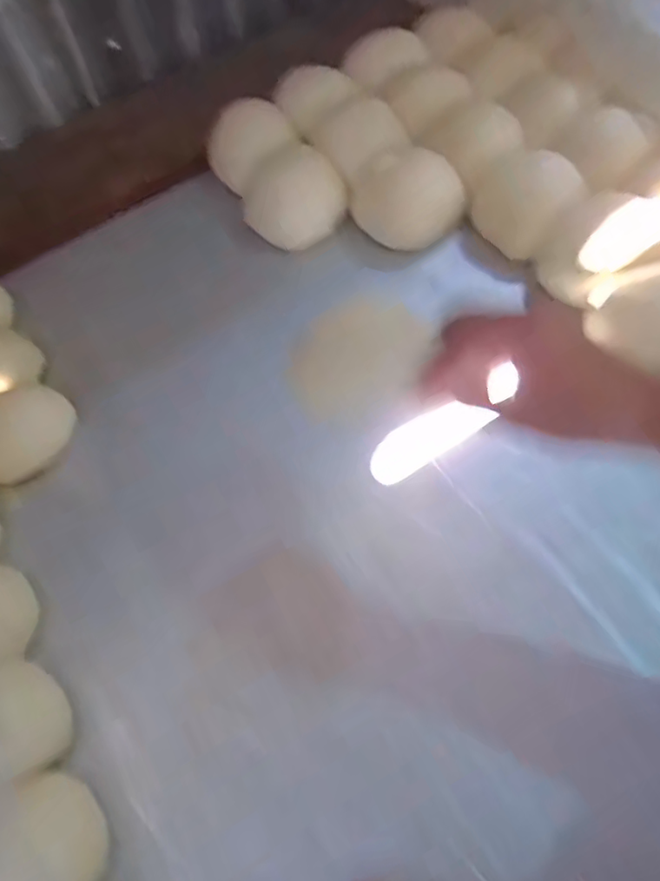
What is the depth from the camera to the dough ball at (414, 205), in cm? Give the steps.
Edges: (365, 234), (447, 161)
Real span across the line of sight ≈ 12.3 cm
Apparent span = √((447 - 365)² + (234 - 161)²) = 110 px
Focal length ≈ 600 px
Depth = focal length · real span / apparent span = 600 · 12.3 / 110 = 67.1 cm
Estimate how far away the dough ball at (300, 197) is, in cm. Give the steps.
Edges: (328, 159), (260, 237)
Real span across the line of sight ≈ 12.2 cm
Apparent span = √((328 - 260)² + (237 - 159)²) = 103 px
Depth = focal length · real span / apparent span = 600 · 12.2 / 103 = 71.1 cm
